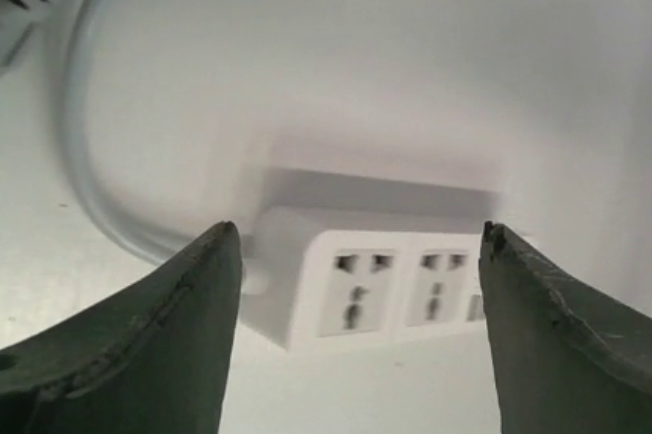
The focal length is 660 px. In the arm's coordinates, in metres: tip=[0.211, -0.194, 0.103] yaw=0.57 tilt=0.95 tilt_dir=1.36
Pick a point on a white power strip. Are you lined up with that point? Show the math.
White power strip: at (375, 286)
Where the gripper would land if lowered vertically: (156, 159)
Offset right in the image ~ 0.071 m
Offset up in the image ~ -0.060 m
Image right, in the arm's axes = (cos(yaw), sin(yaw)) = (cos(0.57), sin(0.57)) = (0.842, 0.540)
Image up, in the arm's axes = (-sin(yaw), cos(yaw)) = (-0.540, 0.842)
Move = offset right * image right + offset up * image up = 0.071 * (0.842, 0.540) + (-0.060) * (-0.540, 0.842) = (0.092, -0.012) m
New position = tip + move = (0.211, -0.194) + (0.092, -0.012) = (0.303, -0.206) m
Distance to move = sqrt(0.092**2 + (-0.012)**2) = 0.093 m
Lined up (within 0.02 m)? 0.093 >= 0.02, so no
